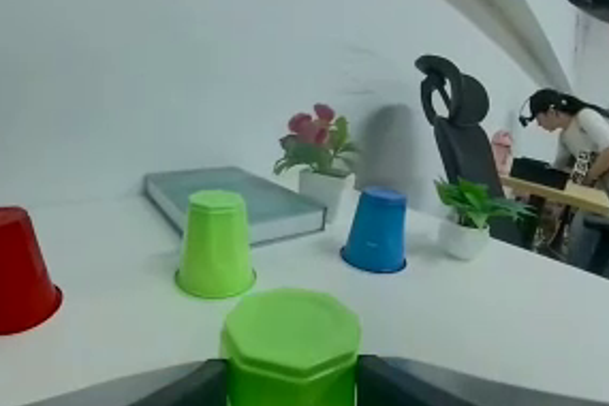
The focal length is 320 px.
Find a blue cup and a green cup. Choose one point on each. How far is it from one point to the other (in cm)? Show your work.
Blue cup: at (372, 246), depth: about 31.6 cm
Green cup: at (216, 255), depth: about 25.0 cm
Offset in the image plane: about 14.0 cm
Depth offset = 31.6 - 25.0 = 6.6 cm
Straight-line distance = sqrt(offset in the image plane^2 + depth offset^2) = sqrt(14.0^2 + 6.6^2) = 15.5 cm
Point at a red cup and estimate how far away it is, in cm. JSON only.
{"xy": [18, 298], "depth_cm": 18.1}
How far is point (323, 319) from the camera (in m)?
0.107
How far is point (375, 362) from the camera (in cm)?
9.1
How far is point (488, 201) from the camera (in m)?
0.334
